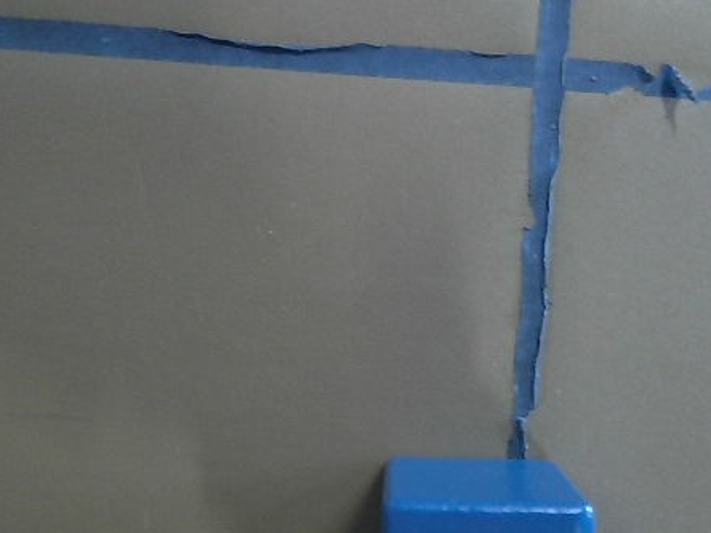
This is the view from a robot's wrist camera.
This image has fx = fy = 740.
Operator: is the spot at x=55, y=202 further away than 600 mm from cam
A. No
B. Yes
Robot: A.
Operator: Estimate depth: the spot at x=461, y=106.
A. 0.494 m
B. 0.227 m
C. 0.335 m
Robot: B.
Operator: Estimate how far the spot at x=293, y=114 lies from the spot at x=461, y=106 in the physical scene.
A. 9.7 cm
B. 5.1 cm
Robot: B.
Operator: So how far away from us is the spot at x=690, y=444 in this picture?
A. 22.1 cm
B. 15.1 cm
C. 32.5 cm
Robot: A.
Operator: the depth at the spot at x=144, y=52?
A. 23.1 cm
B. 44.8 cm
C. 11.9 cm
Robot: A.
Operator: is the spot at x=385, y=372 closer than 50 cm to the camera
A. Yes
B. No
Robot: A.
